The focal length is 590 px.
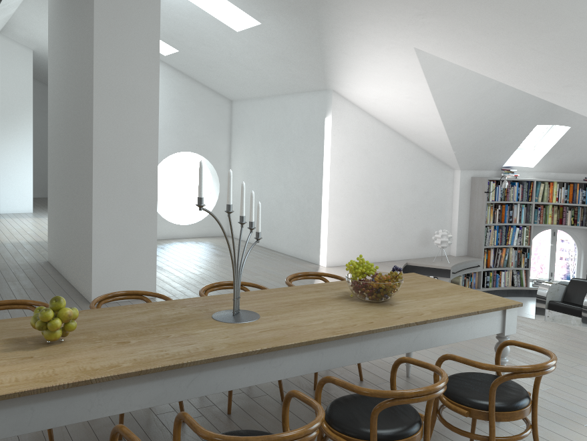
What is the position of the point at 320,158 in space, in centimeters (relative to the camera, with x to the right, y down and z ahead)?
(41, -94, 884)

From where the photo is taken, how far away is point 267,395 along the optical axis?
4216mm

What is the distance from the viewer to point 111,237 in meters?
6.46

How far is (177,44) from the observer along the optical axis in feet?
30.4

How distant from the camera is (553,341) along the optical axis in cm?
560

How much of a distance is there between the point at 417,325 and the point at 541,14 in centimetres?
303

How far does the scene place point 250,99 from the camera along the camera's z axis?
10.7 metres

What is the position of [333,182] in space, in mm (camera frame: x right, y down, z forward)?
(593, -568, 8719)

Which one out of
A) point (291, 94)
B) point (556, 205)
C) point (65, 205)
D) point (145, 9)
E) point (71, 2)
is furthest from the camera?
point (556, 205)

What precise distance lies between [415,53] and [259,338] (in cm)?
445

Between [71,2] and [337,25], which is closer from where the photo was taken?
[337,25]

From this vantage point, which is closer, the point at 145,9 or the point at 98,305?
the point at 98,305

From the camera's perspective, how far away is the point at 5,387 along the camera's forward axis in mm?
2288

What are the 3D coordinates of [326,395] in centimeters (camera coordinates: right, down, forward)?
(23, 124, 425)

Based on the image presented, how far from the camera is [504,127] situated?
28.8 feet

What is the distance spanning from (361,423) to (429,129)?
6.48 metres

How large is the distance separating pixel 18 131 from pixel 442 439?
1312 centimetres

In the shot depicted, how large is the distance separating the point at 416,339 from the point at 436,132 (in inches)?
226

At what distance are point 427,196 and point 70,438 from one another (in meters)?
7.33

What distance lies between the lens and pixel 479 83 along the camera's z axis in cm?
734

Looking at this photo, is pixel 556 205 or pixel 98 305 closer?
pixel 98 305

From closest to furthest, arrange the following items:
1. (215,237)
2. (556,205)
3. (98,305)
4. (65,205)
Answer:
(98,305)
(65,205)
(556,205)
(215,237)

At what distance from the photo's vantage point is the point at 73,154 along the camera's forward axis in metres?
7.07
